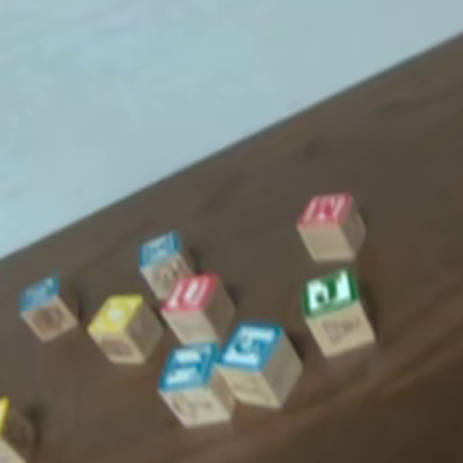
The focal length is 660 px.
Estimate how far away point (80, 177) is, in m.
0.609
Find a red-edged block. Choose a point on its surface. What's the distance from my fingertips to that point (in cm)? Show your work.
Where the fingertips would meet: at (278, 460), depth ≈ 9.5 cm
Red-edged block: at (197, 311), depth ≈ 38.8 cm
Ahead = object depth − fingertip depth = 38.8 − 9.5 = 29.3 cm
Right of the fingertips ≈ -4.8 cm
Down from the fingertips ≈ 2.0 cm
Total distance = √(ahead² + right² + down²) = √(29.3² + (-4.8)² + 2.0²) = 29.8 cm
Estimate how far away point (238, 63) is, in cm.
59.3
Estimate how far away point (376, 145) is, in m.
0.518
